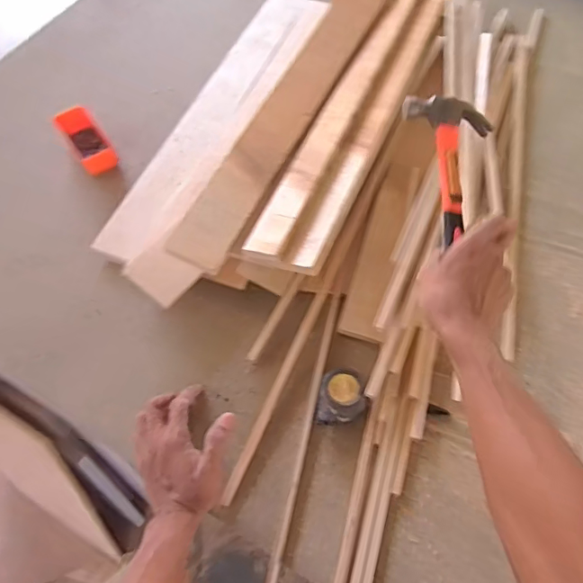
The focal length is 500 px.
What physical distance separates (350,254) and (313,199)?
9.8cm

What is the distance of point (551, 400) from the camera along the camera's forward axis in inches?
24.21

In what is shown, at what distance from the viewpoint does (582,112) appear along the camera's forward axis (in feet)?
2.60

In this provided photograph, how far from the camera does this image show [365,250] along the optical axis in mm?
689

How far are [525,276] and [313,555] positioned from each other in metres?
0.45

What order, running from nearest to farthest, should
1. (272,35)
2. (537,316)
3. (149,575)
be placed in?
1. (149,575)
2. (537,316)
3. (272,35)

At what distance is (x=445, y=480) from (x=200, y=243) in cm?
41.1

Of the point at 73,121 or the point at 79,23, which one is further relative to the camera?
the point at 79,23

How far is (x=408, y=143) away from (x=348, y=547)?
563 millimetres

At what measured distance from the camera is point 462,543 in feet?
1.82

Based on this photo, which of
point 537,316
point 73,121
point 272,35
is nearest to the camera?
point 537,316

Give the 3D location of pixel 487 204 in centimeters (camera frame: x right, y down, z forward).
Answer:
(29.4, -13.1, 71.0)

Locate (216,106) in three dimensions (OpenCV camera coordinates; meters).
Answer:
(-0.116, -0.307, 0.840)

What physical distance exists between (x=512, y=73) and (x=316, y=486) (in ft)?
2.45

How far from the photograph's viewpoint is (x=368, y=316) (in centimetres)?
66.7

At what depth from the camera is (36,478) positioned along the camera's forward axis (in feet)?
4.33

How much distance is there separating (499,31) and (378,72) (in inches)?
11.96

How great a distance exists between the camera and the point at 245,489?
608 mm

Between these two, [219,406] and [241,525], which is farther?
[219,406]

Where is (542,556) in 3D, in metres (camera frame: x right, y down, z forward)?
(0.163, 0.170, 0.313)

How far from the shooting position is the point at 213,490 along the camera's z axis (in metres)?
0.58

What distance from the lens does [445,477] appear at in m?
0.58
